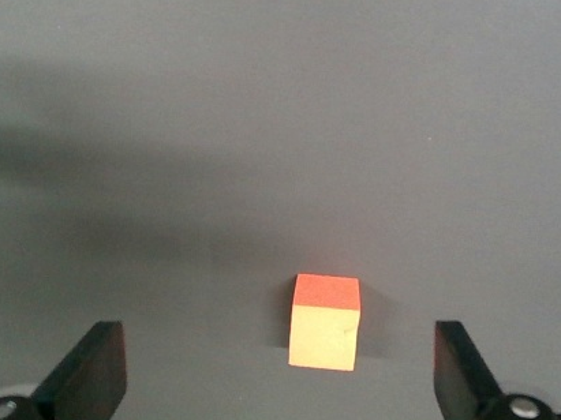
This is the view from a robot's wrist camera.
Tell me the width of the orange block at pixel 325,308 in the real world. 0.059 m
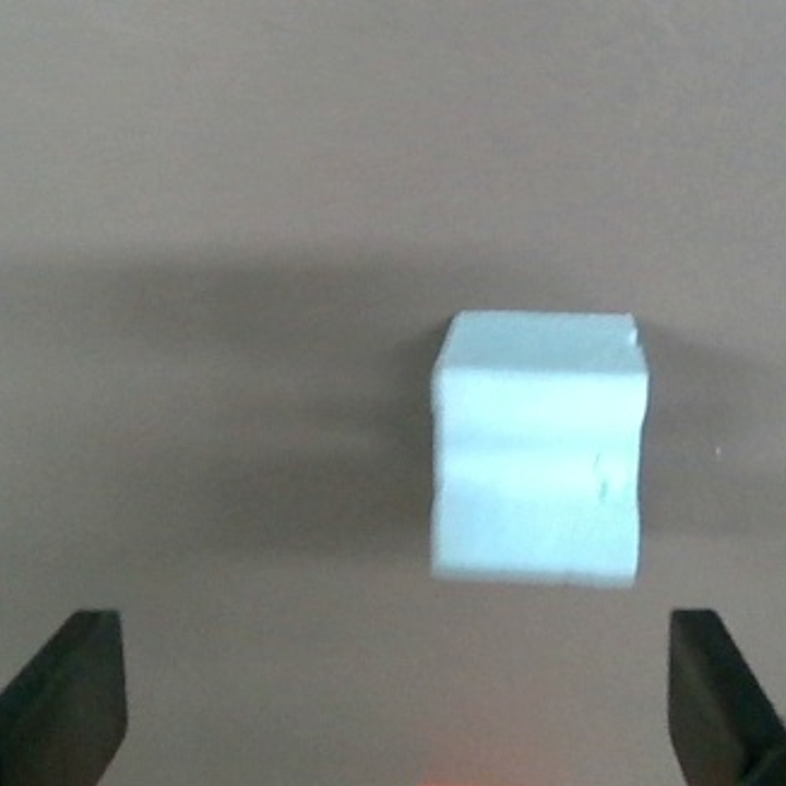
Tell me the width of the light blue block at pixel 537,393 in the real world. 0.055 m
